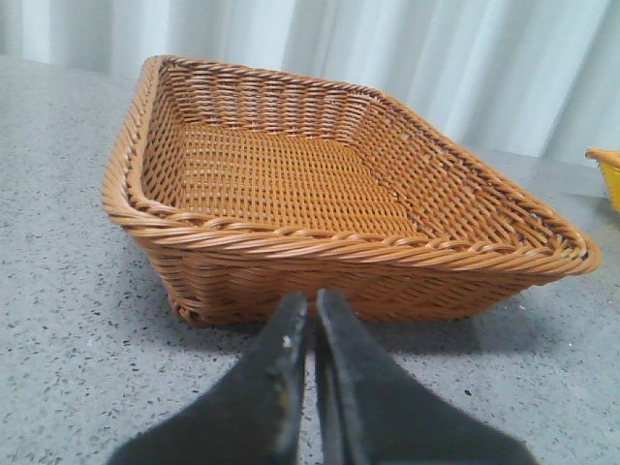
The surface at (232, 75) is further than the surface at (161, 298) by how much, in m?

0.214 metres

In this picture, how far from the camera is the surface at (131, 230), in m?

0.177 metres

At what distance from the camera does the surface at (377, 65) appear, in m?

0.645 metres

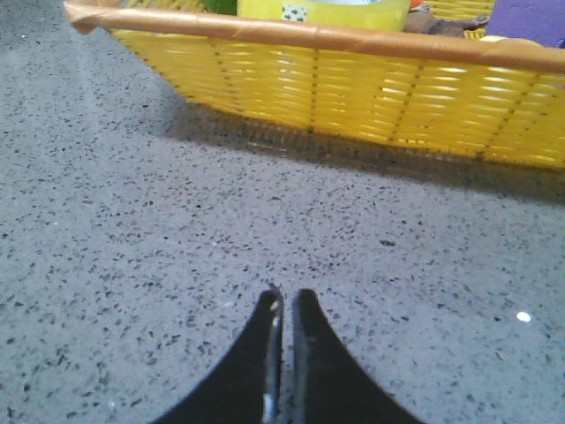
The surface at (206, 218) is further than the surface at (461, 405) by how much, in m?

0.054 metres

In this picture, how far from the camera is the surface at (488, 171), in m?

0.247 metres

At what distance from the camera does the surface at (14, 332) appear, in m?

0.150 metres

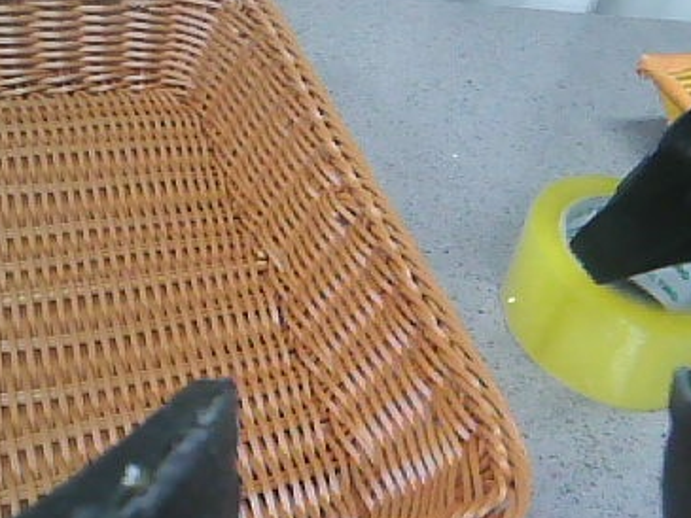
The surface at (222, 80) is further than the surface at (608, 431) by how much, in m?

0.070 metres

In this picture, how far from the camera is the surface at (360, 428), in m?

0.334 metres

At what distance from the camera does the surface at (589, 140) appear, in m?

0.559 metres

